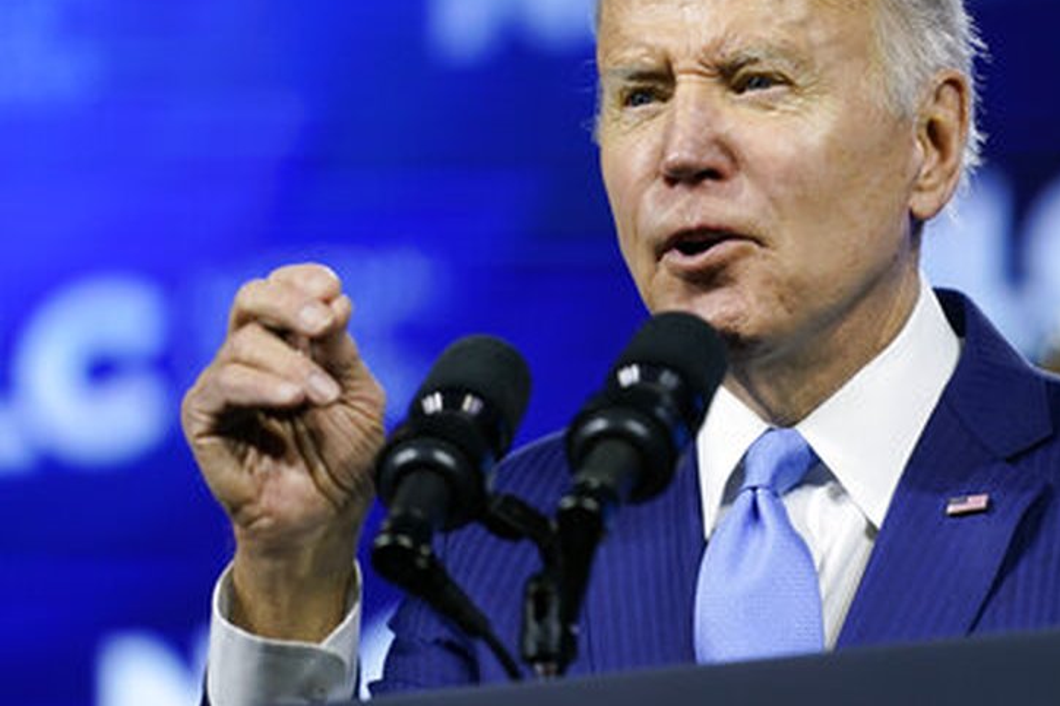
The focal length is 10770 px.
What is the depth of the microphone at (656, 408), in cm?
459.1
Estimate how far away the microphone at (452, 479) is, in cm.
459.0
